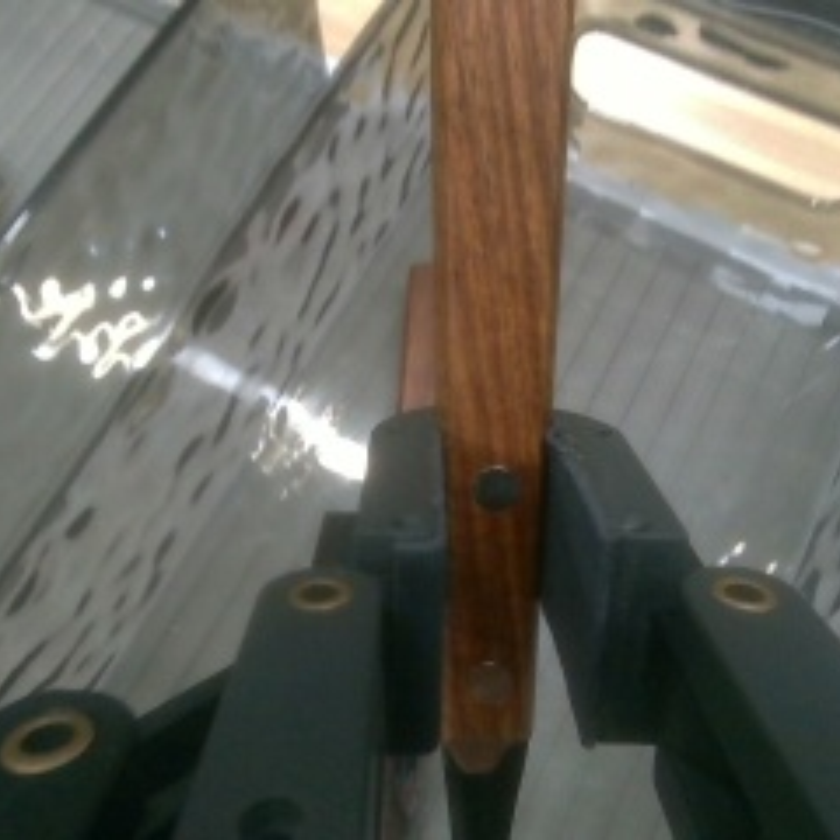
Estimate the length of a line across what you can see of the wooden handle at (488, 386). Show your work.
Physical size ≈ 1.2 cm
Opposite edges: (439, 386), (551, 386)
Size in the image = 551 - 439 = 112 px
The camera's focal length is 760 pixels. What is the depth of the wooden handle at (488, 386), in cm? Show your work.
Distance = focal length × physical size / size in the image = 760 × 1.2 / 112 = 8.1 cm
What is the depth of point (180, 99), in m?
0.183
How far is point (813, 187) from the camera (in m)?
0.203
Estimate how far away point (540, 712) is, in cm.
19.5
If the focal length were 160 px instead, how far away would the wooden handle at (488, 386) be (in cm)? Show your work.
Distance = focal length × physical size / size in the image = 160 × 1.2 / 112 = 1.7 cm
